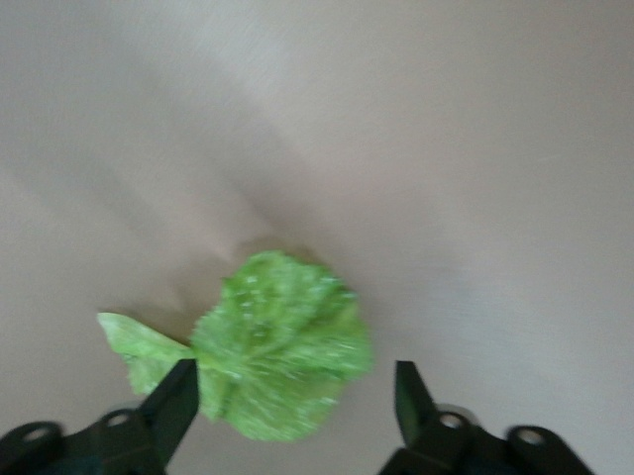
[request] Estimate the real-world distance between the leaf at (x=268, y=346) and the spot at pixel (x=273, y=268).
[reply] 0.052m.
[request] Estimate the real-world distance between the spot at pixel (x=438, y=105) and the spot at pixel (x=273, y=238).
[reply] 0.124m.
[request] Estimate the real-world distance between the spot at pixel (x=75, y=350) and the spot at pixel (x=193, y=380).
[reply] 0.150m.
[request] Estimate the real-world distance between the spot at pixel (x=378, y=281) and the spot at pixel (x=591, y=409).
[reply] 0.190m.
